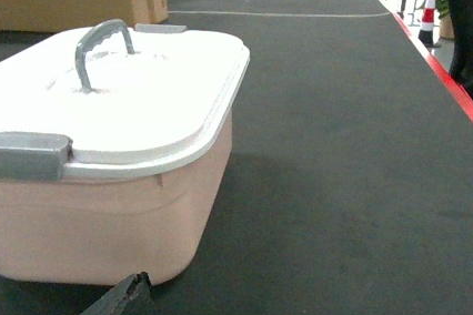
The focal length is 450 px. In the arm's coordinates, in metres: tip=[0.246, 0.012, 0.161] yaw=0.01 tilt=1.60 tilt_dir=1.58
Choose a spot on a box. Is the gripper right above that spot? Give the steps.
Box: at (78, 210)
Where the gripper would land: below the picture
Error right in the picture ≈ -0.166 m
Error up in the picture ≈ 0.204 m
Picture right, in the arm's axes = (cos(yaw), sin(yaw)) = (cos(0.01), sin(0.01)) = (1.000, 0.010)
Picture up, in the arm's axes = (-sin(yaw), cos(yaw)) = (-0.010, 1.000)
Move = error right × picture right + error up × picture up = -0.166 × (1.000, 0.010) + 0.204 × (-0.010, 1.000) = (-0.168, 0.202) m
New position = tip + move = (0.246, 0.012) + (-0.168, 0.202) = (0.078, 0.214) m
Length of the move = √((-0.168)² + 0.202²) = 0.263 m
Lined up (within 0.02 m)? 0.263 ≥ 0.02, so no
